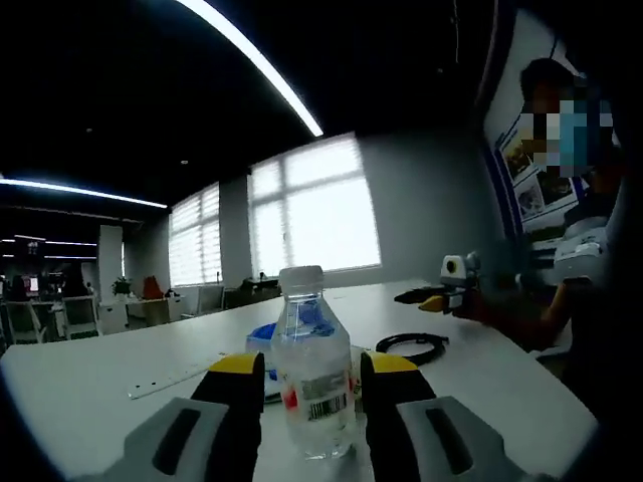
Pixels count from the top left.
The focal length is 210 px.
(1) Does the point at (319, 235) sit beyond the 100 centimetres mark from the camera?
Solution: yes
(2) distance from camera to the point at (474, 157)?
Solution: 191.3 centimetres
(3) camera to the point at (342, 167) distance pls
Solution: 263.3 centimetres
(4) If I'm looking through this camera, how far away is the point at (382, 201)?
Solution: 240.4 centimetres
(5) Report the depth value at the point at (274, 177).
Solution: 302.3 centimetres
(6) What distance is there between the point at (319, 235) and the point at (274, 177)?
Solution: 118.4 centimetres
